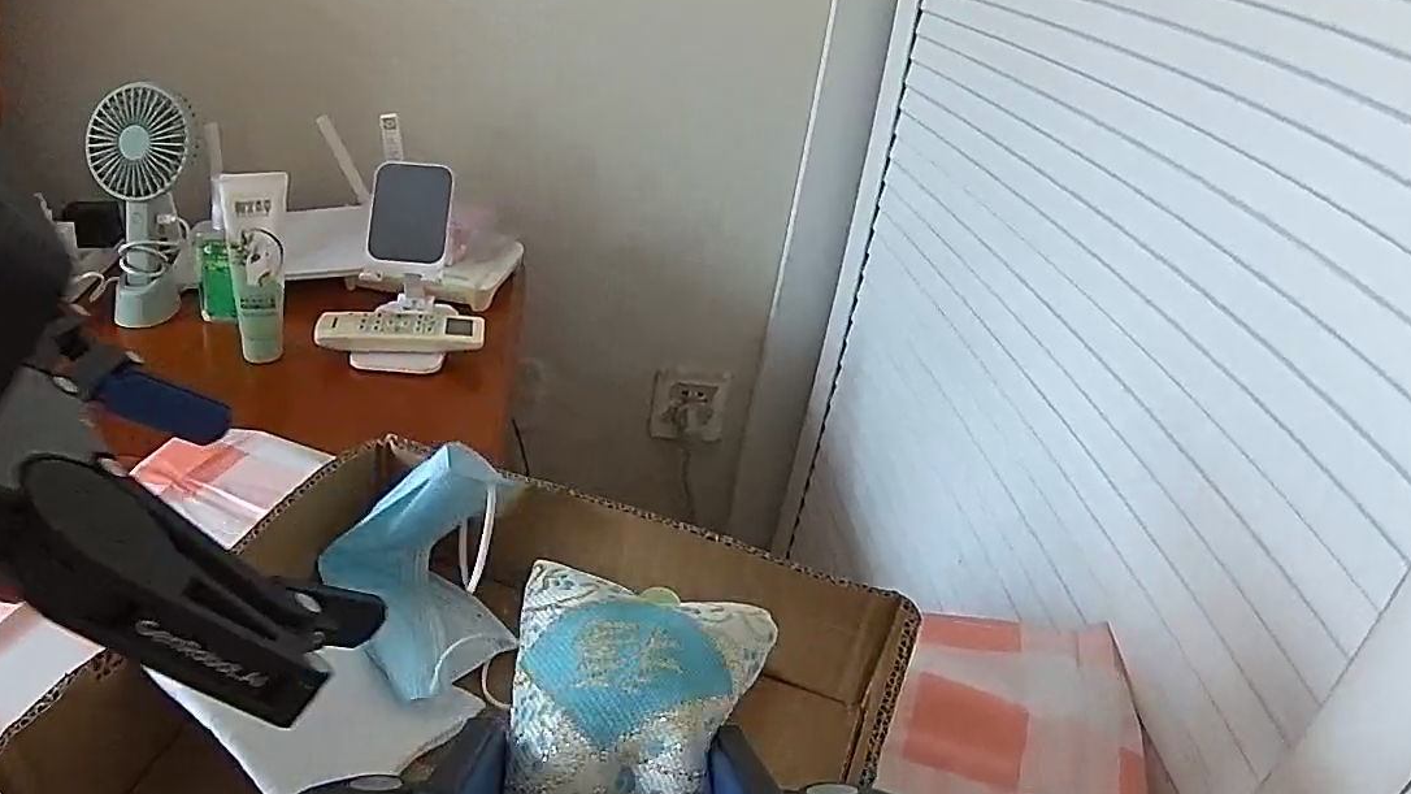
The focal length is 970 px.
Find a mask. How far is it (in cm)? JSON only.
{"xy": [441, 636], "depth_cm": 38.7}
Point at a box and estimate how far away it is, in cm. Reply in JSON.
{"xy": [101, 741], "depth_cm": 30.2}
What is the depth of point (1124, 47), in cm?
45.1
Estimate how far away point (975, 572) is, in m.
0.647
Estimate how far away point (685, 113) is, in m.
0.881
